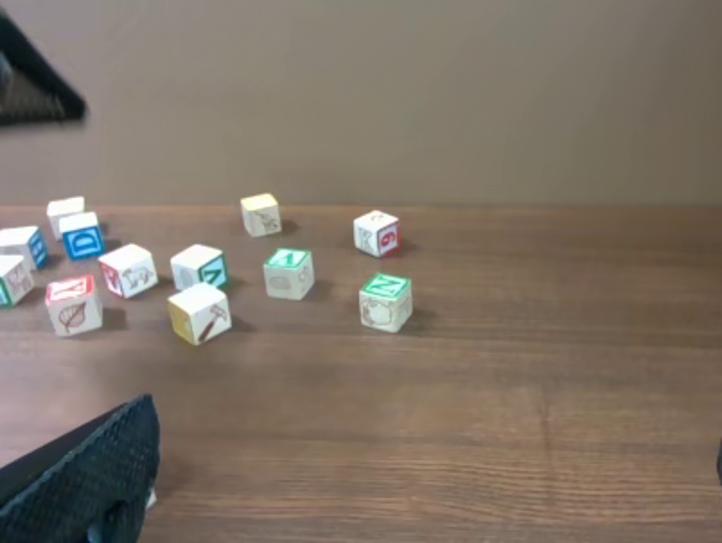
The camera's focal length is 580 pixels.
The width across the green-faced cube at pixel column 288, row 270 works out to 3.8 cm.
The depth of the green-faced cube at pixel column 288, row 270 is 45.8 cm.
